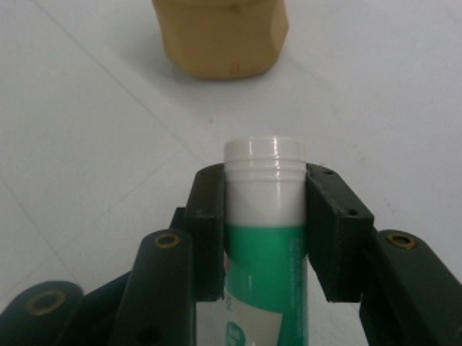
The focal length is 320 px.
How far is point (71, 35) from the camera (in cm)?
22.9
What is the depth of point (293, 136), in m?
0.196
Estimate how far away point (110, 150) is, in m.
0.192
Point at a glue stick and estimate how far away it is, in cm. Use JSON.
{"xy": [264, 300], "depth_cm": 7.2}
